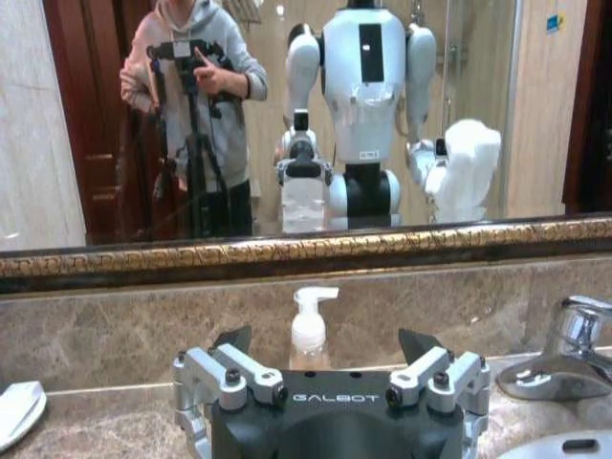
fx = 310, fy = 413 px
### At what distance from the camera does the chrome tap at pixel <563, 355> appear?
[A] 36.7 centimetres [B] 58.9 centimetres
A

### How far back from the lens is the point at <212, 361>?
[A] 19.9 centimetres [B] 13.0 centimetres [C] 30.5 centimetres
B

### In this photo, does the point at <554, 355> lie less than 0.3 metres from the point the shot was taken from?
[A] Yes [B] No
B

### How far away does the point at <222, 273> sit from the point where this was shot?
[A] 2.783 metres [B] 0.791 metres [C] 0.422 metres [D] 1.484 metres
C

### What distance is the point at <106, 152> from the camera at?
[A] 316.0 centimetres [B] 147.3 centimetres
B

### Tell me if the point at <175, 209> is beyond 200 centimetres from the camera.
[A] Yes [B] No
B

